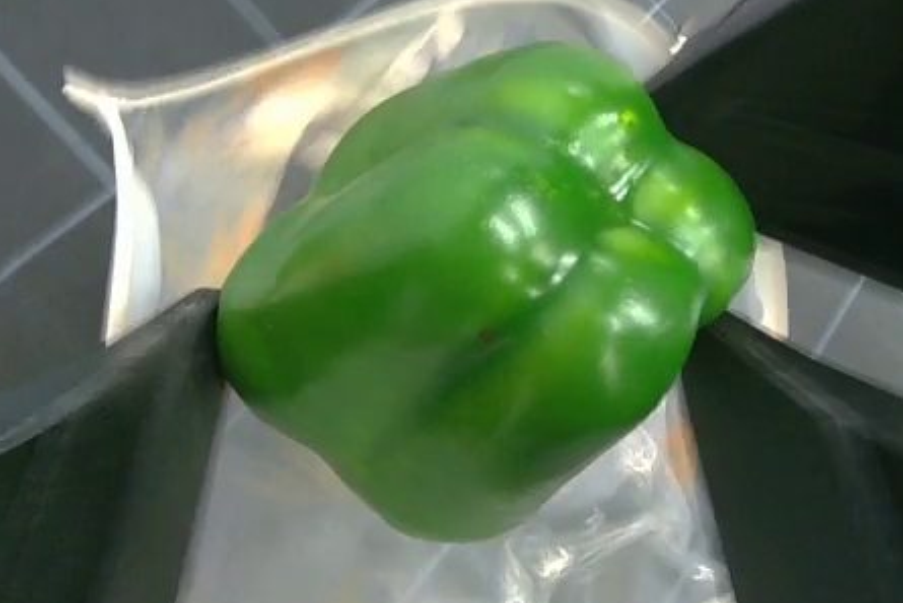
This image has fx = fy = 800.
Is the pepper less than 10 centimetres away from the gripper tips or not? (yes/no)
yes
